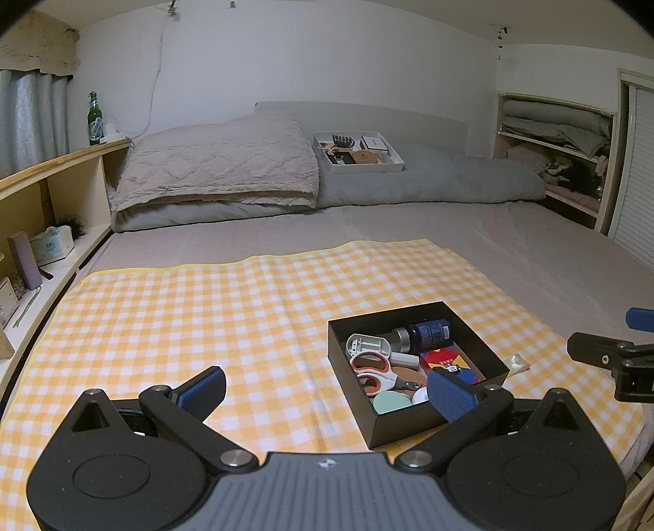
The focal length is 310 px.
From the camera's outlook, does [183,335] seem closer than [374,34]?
Yes

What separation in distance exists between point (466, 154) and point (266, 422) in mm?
1752

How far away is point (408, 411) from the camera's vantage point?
0.30m

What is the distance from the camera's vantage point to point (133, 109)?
0.95 metres

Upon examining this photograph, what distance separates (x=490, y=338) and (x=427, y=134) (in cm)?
130.8

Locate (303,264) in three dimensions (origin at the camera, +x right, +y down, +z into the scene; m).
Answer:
(-0.049, -0.062, 0.695)

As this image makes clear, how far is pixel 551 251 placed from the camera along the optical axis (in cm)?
82.9

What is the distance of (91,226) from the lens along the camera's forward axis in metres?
0.84

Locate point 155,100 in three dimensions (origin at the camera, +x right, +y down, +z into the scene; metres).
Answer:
(-0.730, -0.826, 0.971)

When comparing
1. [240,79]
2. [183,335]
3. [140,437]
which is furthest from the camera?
[240,79]

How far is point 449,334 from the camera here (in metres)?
0.43

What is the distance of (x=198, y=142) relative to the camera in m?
0.87

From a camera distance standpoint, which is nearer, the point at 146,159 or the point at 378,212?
the point at 146,159

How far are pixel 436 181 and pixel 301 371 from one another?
107.7 centimetres

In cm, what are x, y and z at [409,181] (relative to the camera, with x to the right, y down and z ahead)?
(34.1, -45.0, 114.7)

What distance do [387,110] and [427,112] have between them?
0.795 feet

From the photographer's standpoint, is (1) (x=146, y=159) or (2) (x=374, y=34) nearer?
(1) (x=146, y=159)

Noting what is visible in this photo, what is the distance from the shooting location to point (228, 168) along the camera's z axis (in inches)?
34.65

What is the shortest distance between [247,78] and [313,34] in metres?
0.37

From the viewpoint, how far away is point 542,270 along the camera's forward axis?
2.343 ft

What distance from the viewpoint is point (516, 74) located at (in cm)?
113.3

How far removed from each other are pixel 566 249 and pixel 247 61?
1.48 meters

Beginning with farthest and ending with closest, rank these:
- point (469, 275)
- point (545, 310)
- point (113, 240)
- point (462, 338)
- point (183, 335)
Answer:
1. point (113, 240)
2. point (469, 275)
3. point (545, 310)
4. point (183, 335)
5. point (462, 338)
